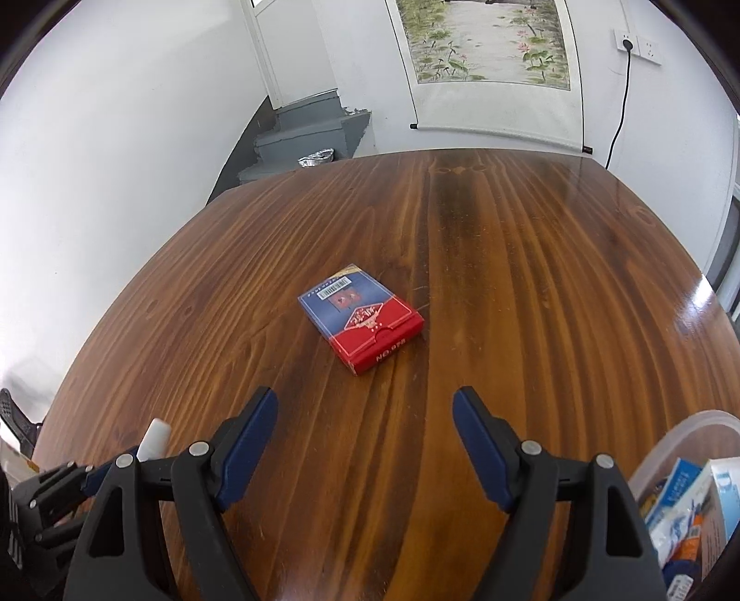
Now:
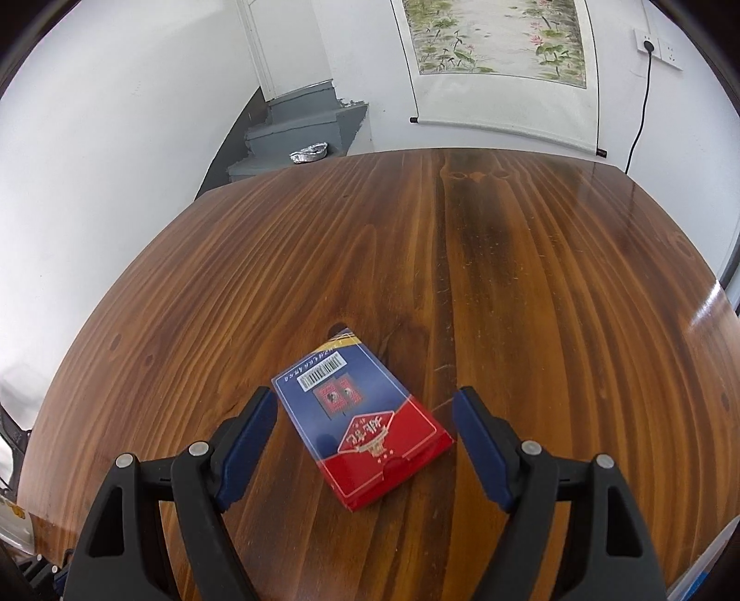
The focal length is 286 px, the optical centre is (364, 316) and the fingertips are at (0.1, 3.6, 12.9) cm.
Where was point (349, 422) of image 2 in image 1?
[352, 311]
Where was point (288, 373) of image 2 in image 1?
[310, 292]
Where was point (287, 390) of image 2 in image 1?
[310, 301]
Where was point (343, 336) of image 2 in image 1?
[349, 268]
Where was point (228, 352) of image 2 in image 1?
[259, 295]
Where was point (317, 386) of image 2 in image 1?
[331, 295]
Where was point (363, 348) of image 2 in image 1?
[363, 273]
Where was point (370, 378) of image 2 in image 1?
[367, 288]
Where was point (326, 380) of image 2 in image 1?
[337, 292]
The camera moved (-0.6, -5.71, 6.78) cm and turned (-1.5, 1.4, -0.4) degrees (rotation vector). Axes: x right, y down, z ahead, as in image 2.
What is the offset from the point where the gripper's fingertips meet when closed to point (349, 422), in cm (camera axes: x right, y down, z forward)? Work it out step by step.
Same point in image 1: (352, 311)
Lens distortion: small
Without the rotation = (352, 311) rotated by (1.5, -1.4, 0.4) degrees = (345, 303)
Disparity in y = 303 - 422 = -119 px
Pixels from centre = 303 - 316 = -13 px
Depth = (focal length × move down - pixels from centre × move ahead) / disparity = (286 × (-5.71) - (-13) × 6.78) / (-119) = (-1633.06 - (-88.14)) / (-119) = -1544.92 / (-119) = 13.0 cm
Right of the camera ≈ -0.7 cm
Down from the camera ≈ 5.0 cm
Offset = (right, down, depth) - fingertips = (-0.7, 5.0, 13.0) - (0.1, 3.6, 12.9) = (-0.8, 1.4, 0.1) cm
Is that point where the fingertips would close? maybe
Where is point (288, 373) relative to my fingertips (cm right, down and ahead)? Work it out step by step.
Same point in image 1: (310, 292)
Lens distortion: small
Without the rotation = (310, 292) rotated by (1.5, -1.4, 0.4) degrees = (303, 284)
Disparity in y = 284 - 373 = -89 px
Pixels from centre = 284 - 316 = -32 px
Depth = (focal length × move down - pixels from centre × move ahead) / disparity = (286 × (-5.71) - (-32) × 6.78) / (-89) = (-1633.06 - (-216.96)) / (-89) = -1416.1 / (-89) = 15.9 cm
Right of the camera ≈ -4.4 cm
Down from the camera ≈ 3.3 cm
Offset = (right, down, depth) - fingertips = (-4.4, 3.3, 15.9) - (0.1, 3.6, 12.9) = (-4.5, -0.3, 3.0) cm
Is that point where the fingertips would close? no
